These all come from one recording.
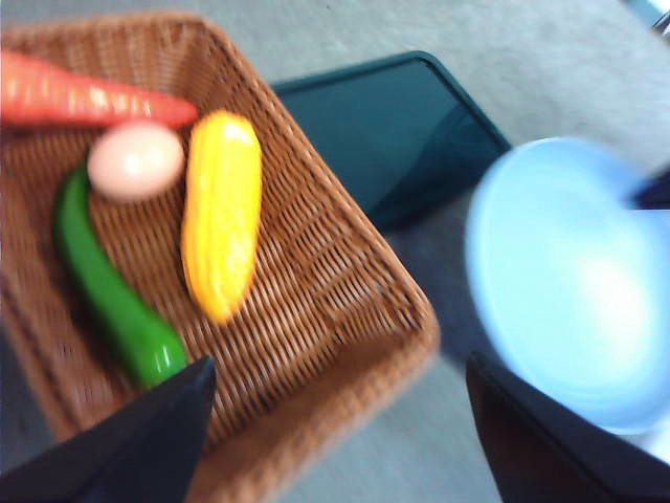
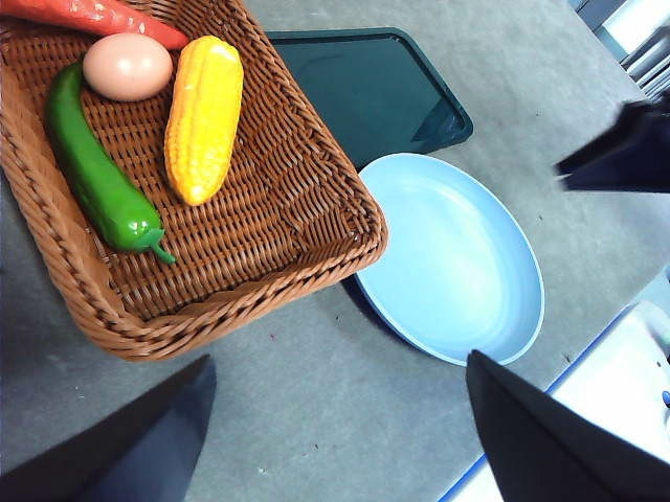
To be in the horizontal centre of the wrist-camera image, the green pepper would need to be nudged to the right.
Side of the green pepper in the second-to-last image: left.
